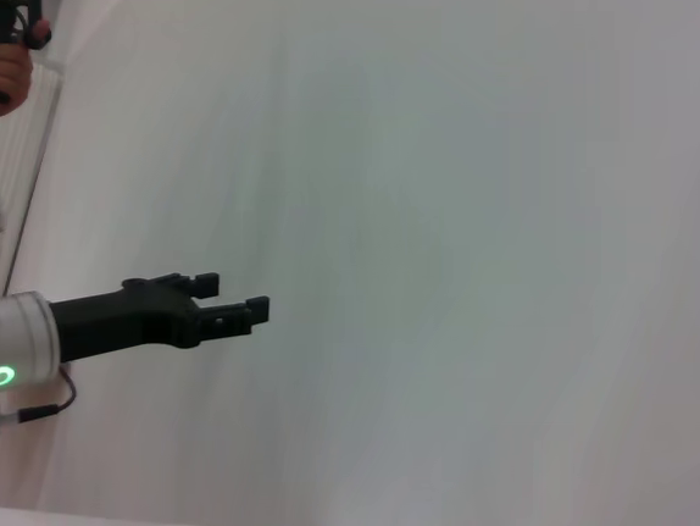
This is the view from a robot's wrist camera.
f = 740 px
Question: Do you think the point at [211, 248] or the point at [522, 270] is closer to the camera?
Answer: point at [522, 270]

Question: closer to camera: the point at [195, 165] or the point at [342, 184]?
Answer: point at [342, 184]

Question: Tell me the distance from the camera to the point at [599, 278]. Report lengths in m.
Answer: 0.544

